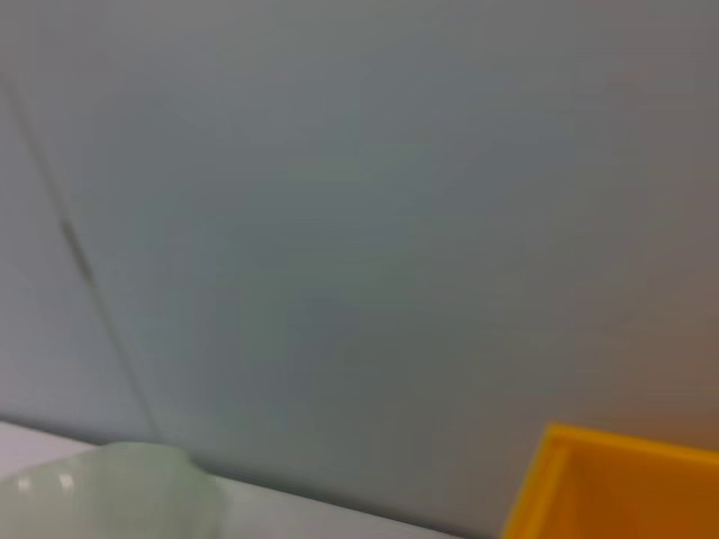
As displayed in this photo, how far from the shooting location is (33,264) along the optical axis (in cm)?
48.1

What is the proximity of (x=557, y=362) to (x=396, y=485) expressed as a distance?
0.489 feet

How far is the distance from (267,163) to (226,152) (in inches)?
1.00

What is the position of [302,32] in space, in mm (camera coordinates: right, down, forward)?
(-28, -106, 303)

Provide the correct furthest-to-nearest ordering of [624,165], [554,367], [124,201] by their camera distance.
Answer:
[124,201] → [554,367] → [624,165]

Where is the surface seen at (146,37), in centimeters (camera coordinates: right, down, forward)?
(-11.0, -11.6, 34.1)

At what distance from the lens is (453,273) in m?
0.332

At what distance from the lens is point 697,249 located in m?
0.276

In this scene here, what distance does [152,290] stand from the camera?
1.441ft

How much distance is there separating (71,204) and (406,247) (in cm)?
22.9

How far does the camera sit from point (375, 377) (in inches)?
15.30

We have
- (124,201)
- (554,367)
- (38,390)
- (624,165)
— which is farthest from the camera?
(38,390)

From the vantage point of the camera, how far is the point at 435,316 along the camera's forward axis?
0.349 meters

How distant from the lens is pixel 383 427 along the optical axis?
1.330 ft

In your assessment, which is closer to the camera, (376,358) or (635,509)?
(635,509)

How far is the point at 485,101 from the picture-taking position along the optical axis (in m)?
0.283

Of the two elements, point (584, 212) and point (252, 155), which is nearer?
point (584, 212)

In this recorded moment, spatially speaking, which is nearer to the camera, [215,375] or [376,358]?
[376,358]

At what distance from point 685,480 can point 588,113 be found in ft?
0.499

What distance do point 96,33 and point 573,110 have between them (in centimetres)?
24.3

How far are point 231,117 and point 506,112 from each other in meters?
0.140

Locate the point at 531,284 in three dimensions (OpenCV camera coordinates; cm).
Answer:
(7.7, 0.6, 31.6)

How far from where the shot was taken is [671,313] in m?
0.294
